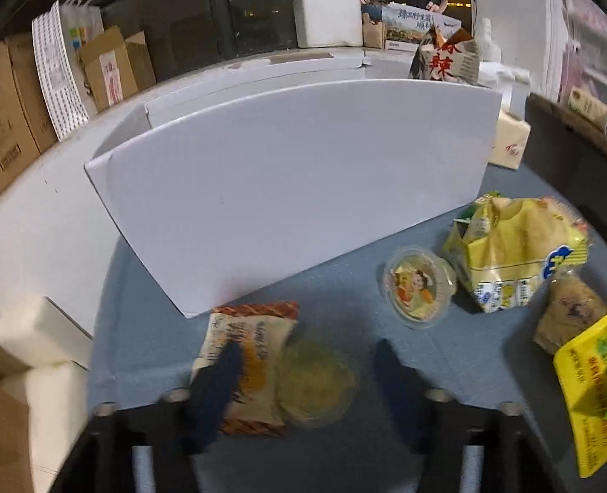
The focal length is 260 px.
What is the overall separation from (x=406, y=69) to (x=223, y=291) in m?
0.293

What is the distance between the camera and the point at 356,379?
0.123 metres

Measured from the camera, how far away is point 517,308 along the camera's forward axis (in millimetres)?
136

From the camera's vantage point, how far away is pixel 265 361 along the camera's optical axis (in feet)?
0.392

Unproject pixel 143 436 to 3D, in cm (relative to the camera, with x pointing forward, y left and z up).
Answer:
(5.1, 4.9, -5.5)

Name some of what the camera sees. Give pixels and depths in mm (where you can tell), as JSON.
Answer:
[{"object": "brown packet", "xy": [570, 317]}, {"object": "yellow bread bag", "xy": [514, 257], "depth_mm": 110}, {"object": "white box", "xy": [292, 185], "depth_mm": 131}, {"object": "clear jelly cup", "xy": [314, 381]}, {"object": "orange-striped snack bag", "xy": [245, 343]}]

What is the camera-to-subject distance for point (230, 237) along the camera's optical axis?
0.135 meters

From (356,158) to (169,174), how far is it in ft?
0.308

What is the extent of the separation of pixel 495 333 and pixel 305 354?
12.3 centimetres

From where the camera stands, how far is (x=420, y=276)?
5.28 inches

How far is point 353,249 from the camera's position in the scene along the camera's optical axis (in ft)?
0.615

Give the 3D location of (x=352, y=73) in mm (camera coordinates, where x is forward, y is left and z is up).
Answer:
(286, -61, 228)

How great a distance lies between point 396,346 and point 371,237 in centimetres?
8.3

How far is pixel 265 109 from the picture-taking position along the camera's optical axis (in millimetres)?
99

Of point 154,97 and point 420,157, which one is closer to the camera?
point 420,157

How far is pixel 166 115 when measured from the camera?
23.6 cm

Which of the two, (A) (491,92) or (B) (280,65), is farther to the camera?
(B) (280,65)

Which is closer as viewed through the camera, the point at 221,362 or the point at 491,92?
the point at 221,362
